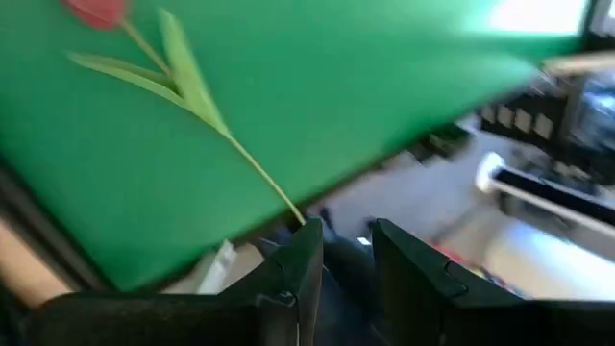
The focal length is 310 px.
Prompt: To drag the leaf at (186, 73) toward the centre of the photo, which way should it be pulled, right or left? Answer in JSON.
Response: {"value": "right"}

Prompt: To push the leaf out of the shot without it ever being centred, should the camera turn left or right? Answer in JSON.
Response: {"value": "right"}

